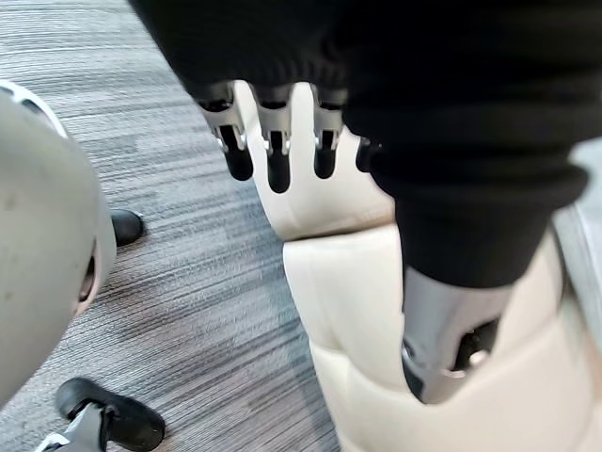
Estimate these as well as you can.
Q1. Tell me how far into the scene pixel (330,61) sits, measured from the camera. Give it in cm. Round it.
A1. 6 cm

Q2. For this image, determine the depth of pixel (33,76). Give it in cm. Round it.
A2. 49 cm

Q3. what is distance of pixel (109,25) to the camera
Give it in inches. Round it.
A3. 21 in

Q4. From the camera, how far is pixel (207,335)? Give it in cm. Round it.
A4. 56 cm

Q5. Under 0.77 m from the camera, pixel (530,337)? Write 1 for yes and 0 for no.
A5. 1

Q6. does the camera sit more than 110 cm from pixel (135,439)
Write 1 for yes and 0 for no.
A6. 0

